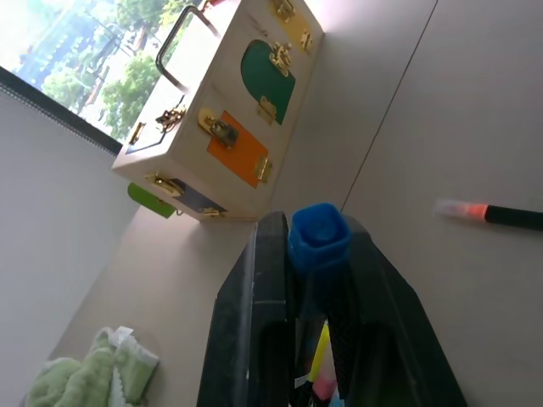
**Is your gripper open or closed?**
Your gripper is closed around a blue object.

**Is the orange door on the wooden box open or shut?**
Shut

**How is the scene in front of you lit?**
Daylight comes through the window, which looks bright and washed out, while the table is dimmer.

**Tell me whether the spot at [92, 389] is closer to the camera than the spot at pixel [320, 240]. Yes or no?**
No

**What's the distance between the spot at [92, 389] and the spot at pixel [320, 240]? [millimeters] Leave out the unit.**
375

